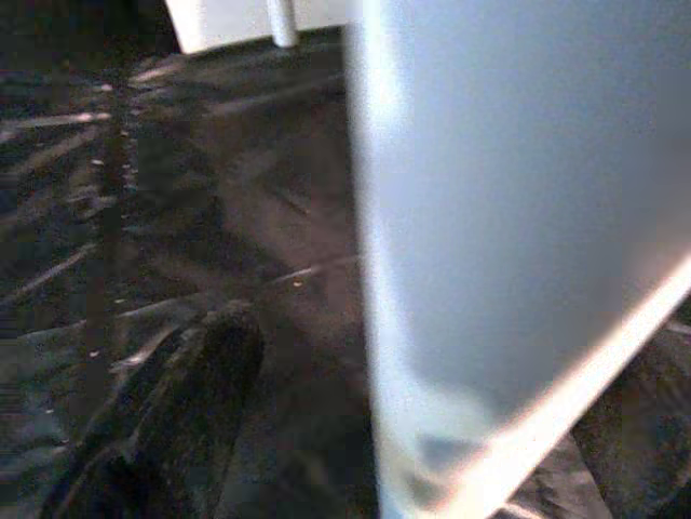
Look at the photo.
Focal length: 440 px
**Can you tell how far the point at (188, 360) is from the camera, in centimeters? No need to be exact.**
7 centimeters

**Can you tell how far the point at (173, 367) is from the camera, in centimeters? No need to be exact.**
7 centimeters

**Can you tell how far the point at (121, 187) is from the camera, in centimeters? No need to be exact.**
33 centimeters

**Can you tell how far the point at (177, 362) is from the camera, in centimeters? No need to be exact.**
7 centimeters

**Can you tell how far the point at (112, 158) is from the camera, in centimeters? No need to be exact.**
36 centimeters

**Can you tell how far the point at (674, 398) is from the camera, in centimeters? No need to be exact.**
6 centimeters

